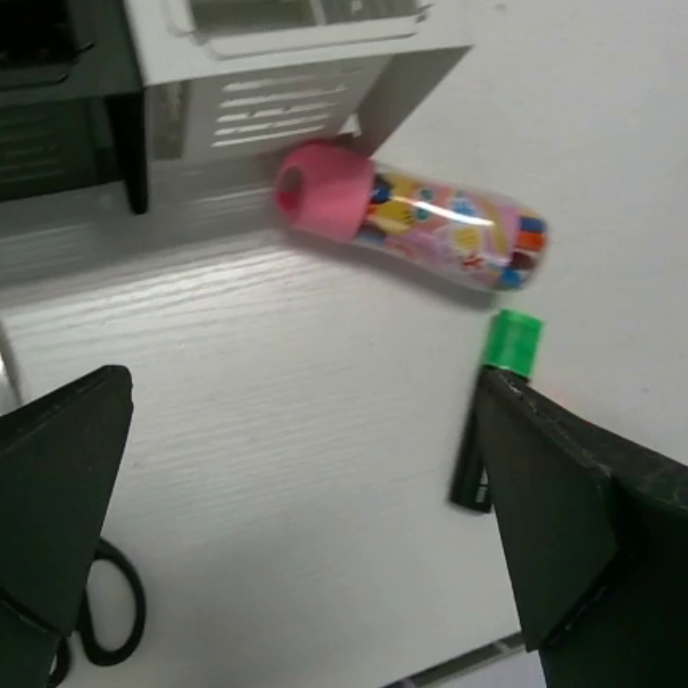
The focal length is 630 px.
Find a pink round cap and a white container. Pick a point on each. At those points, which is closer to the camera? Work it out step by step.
Pink round cap: pixel (326, 183), depth ≈ 28.2 cm
White container: pixel (280, 32), depth ≈ 18.5 cm
Depths: 18.5 < 28.2
Closer: white container
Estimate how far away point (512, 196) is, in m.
0.350
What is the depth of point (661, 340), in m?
0.366
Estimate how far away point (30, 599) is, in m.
0.102
